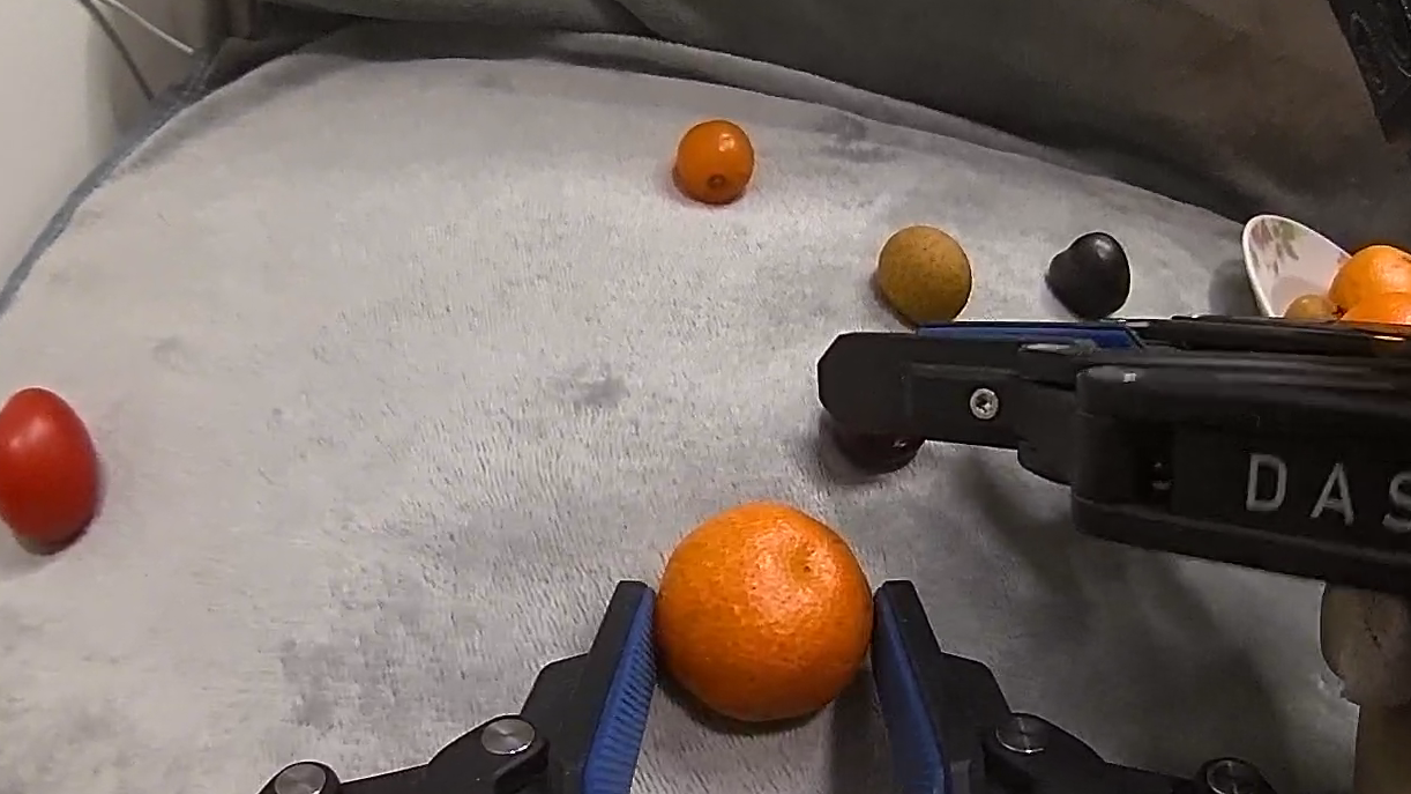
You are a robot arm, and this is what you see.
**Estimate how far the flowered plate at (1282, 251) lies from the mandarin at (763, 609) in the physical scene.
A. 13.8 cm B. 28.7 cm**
B

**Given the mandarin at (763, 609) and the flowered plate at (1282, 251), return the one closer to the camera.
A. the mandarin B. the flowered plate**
A

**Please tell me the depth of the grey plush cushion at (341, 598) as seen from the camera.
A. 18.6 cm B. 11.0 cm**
B

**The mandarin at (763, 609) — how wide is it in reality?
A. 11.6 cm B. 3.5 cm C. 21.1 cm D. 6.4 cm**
B

